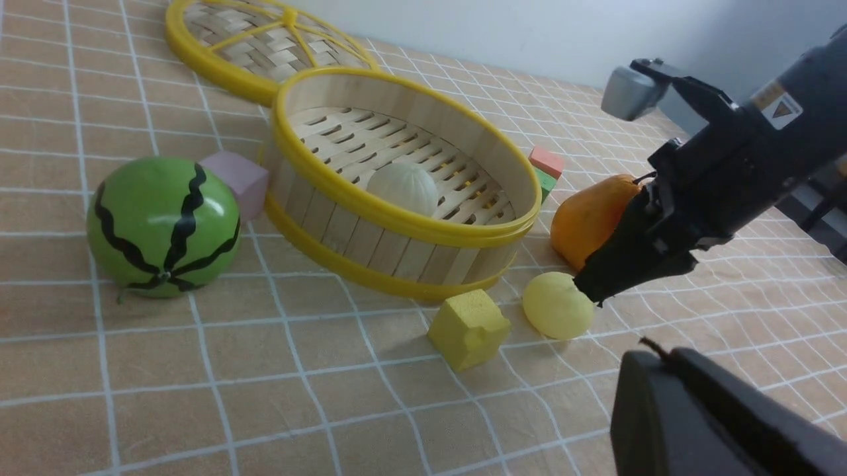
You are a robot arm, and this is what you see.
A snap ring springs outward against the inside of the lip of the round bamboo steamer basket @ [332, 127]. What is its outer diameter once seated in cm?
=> about 21.5 cm
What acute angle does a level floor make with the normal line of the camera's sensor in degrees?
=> about 33 deg
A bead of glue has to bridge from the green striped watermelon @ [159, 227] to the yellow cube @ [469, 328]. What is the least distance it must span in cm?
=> about 12.8 cm
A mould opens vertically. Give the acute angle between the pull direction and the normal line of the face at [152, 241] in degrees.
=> about 60 deg
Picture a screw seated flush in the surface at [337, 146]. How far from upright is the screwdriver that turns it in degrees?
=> about 2 deg
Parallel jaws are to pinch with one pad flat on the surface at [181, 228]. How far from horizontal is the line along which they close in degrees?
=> about 42 deg
